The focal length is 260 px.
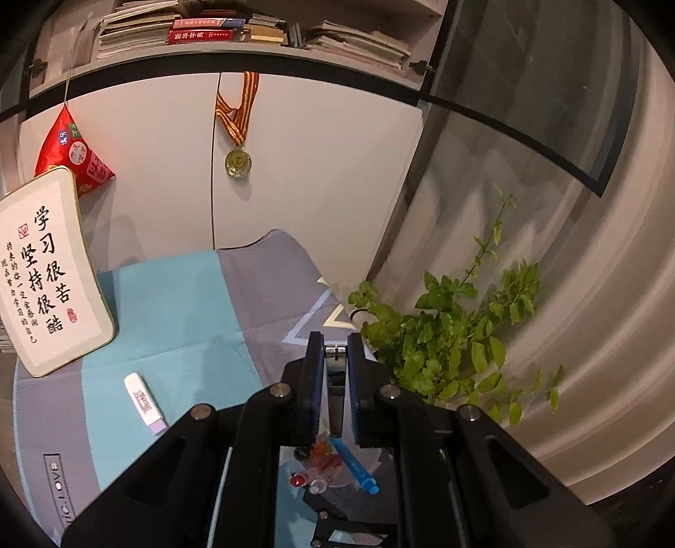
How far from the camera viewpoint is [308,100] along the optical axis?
1.502ft

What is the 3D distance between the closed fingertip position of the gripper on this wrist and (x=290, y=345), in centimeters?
21.5

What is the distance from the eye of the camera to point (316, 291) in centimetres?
41.2

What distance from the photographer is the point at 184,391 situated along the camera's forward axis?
0.785 feet

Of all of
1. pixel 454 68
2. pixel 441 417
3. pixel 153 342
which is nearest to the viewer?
pixel 441 417

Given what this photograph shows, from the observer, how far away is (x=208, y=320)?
321 mm

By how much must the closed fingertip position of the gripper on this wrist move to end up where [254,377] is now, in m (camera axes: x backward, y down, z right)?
(-0.151, 0.087, -0.101)

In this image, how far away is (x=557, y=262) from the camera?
462 mm

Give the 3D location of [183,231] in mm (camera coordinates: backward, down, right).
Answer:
(-535, -106, -373)

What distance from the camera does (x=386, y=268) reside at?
1005 millimetres

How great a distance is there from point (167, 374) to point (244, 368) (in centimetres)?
10.1

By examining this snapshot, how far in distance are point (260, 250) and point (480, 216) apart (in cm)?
54.8

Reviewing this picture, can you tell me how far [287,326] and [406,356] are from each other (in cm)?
26.5

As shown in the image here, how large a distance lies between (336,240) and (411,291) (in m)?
0.351

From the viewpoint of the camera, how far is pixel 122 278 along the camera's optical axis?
32.0 cm

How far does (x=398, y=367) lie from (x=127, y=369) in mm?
504

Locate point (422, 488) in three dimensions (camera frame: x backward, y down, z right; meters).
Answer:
(-0.038, 0.045, 0.017)

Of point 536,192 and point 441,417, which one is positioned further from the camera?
point 536,192

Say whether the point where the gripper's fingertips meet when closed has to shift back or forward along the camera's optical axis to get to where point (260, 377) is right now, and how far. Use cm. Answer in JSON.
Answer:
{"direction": "forward", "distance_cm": 15.3}

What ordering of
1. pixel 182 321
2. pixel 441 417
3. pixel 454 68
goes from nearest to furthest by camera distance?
pixel 441 417 < pixel 182 321 < pixel 454 68

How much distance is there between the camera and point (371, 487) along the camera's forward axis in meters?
0.119

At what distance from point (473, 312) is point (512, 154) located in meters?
0.433

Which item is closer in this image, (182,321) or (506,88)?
(182,321)

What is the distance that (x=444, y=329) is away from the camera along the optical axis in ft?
1.514

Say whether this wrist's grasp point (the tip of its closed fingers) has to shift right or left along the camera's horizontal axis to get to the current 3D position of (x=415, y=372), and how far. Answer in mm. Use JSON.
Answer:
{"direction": "right", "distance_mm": 158}

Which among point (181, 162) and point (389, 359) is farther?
point (389, 359)

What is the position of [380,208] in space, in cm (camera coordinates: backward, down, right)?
(-76.8, -20.4, 12.8)
